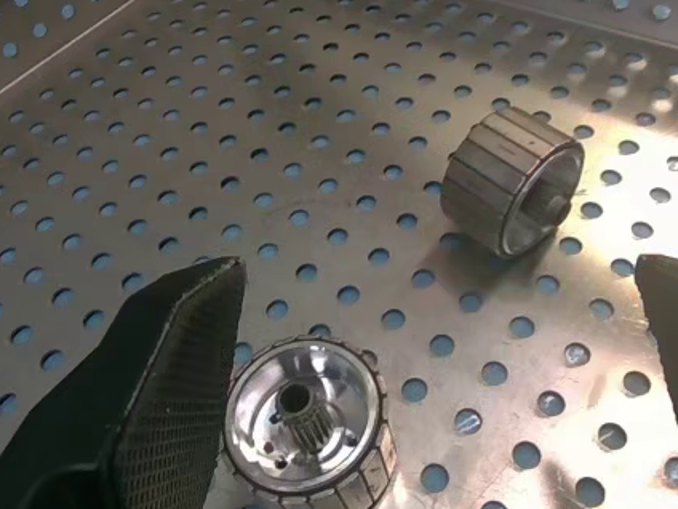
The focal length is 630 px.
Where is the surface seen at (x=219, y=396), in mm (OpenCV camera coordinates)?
(-17, 20, 91)

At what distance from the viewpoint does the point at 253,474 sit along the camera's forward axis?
0.137 m

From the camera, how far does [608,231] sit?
18.6 centimetres

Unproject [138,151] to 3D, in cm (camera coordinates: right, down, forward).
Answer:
(-7.6, -3.9, 24.2)

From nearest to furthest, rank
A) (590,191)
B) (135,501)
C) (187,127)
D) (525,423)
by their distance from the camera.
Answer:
(135,501)
(525,423)
(590,191)
(187,127)

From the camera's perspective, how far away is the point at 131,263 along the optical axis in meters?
0.209

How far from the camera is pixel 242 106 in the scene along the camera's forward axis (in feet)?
0.819

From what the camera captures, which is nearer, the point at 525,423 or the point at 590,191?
the point at 525,423

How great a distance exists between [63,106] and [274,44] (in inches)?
3.67

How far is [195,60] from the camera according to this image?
0.277 metres

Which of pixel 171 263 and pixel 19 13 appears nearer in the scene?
pixel 171 263

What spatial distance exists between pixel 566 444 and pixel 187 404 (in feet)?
0.353

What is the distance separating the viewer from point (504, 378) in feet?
0.540

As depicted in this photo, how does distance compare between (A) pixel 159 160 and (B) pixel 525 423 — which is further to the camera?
(A) pixel 159 160

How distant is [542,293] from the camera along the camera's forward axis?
6.99 inches

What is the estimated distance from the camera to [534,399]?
0.160m

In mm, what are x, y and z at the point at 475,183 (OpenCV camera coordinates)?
(37, -19, 169)

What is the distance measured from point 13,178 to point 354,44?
0.145 meters

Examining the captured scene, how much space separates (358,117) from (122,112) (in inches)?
3.90

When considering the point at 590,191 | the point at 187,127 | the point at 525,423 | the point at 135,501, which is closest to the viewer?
the point at 135,501

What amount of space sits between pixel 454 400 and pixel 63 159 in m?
0.176

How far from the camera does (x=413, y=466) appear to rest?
6.05 inches

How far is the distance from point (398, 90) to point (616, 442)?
0.149 metres
